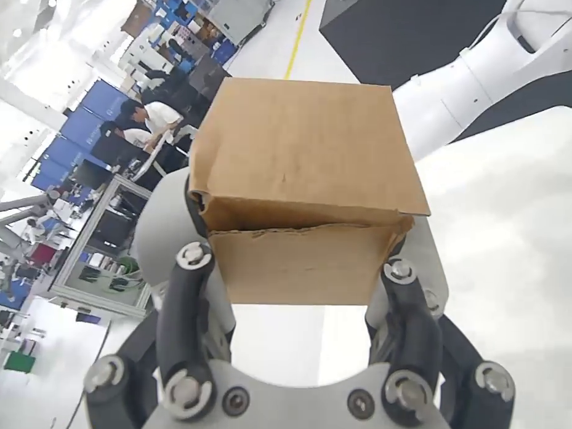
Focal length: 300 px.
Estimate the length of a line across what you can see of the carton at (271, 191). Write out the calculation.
True span ~ 8.0 cm
Opposite edges: (188, 190), (425, 194)
Span in pixels = sqrt((425 - 188)**2 + (194 - 190)**2) = 237 px
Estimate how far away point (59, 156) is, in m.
5.10
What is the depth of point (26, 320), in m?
5.92
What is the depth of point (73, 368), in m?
3.67
